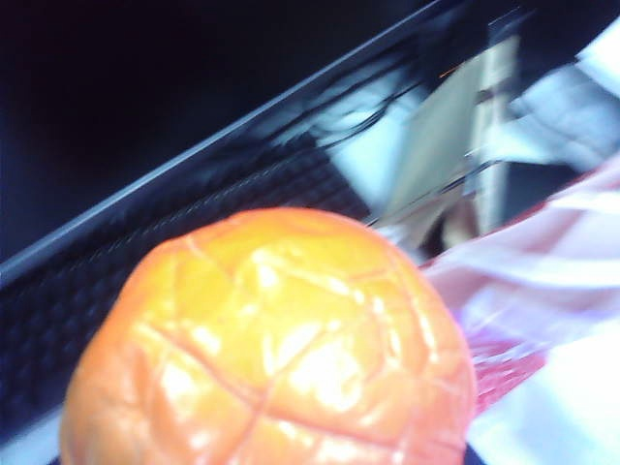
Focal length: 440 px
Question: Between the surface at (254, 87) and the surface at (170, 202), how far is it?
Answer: Approximately 0.161 m.

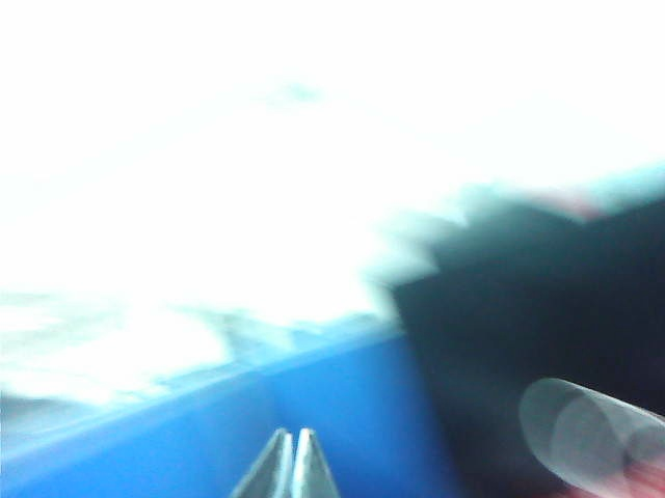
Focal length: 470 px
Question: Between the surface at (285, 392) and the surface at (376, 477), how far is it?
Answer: Approximately 0.175 m.

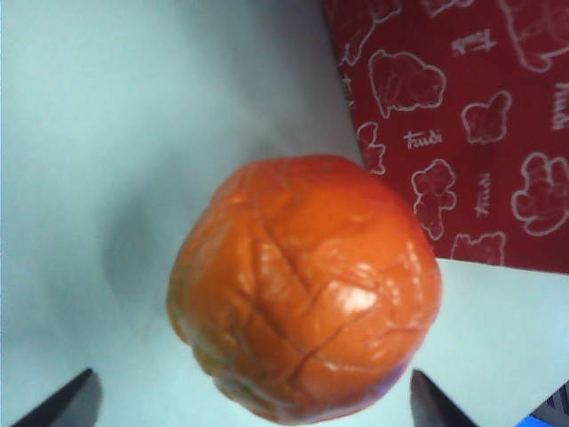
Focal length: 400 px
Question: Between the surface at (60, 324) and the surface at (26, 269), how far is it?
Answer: Approximately 0.020 m.

